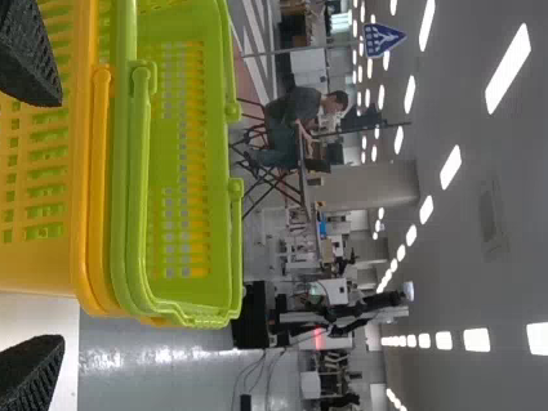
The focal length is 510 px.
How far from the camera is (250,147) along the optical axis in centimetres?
525.5

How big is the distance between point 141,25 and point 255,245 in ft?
18.017

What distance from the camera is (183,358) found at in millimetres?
3095

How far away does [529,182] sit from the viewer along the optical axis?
443.7 cm

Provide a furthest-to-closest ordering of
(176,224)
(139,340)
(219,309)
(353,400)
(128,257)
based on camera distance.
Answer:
(353,400), (139,340), (176,224), (219,309), (128,257)

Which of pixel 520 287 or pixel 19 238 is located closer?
pixel 19 238

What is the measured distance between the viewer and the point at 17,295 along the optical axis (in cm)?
48.0

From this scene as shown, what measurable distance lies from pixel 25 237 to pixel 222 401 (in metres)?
3.913

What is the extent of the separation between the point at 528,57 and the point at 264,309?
3050 mm

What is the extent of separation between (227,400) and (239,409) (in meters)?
0.433

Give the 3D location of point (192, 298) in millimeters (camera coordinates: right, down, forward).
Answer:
(-80, 92, 496)

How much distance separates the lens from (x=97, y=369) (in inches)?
79.80

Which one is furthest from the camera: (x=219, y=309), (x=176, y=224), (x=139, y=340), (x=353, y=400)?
(x=353, y=400)

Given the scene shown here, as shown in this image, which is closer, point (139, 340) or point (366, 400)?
point (139, 340)

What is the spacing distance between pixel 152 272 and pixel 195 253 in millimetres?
47

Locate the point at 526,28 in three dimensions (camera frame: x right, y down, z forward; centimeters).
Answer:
(206.6, -144.9, 422.6)

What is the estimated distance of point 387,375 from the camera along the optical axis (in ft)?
27.902

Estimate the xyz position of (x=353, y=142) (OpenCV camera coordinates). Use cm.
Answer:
(139.9, -111.0, 902.2)

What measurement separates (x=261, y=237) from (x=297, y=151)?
1771 mm

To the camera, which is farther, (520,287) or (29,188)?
(520,287)

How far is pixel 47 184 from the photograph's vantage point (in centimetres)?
29.0

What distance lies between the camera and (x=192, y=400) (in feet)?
10.452

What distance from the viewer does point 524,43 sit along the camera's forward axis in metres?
4.273
